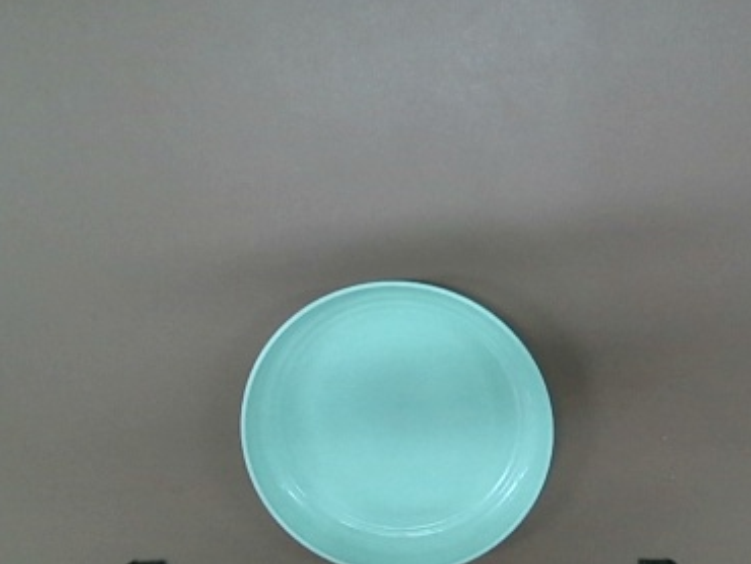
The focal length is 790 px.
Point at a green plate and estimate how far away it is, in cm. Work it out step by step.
Pixel: (396, 408)
Opposite edges: (242, 429), (553, 429)
Size in pixels = 553 − 242 = 311 px
Actual size ≈ 19.7 cm
Distance from the camera = focal length × actual size / size in pixels = 790 × 19.7 / 311 = 50.0 cm
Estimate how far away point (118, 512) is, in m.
0.540
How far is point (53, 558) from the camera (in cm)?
54.8
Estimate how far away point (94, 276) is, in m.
0.510
